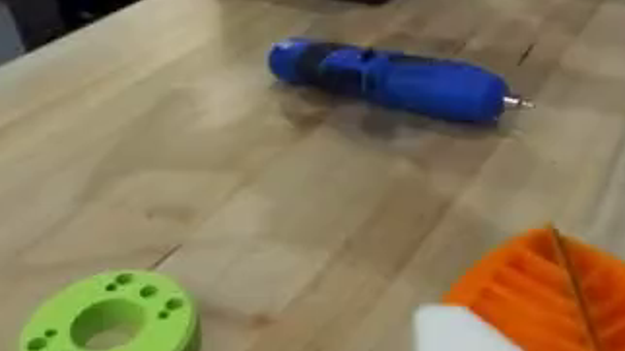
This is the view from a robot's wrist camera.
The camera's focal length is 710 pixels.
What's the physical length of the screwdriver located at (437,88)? About 22.5 centimeters.
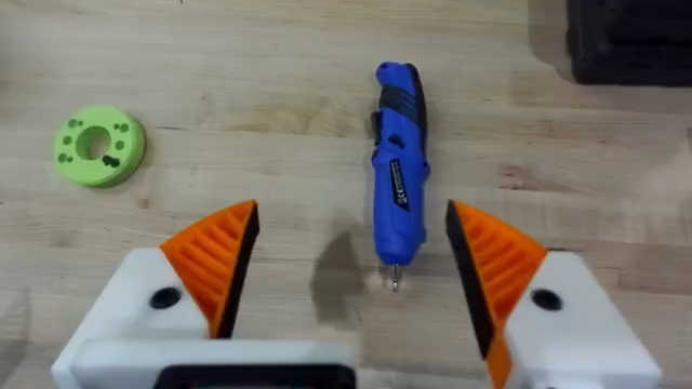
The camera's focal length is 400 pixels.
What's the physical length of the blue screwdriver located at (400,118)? About 20.5 centimeters.
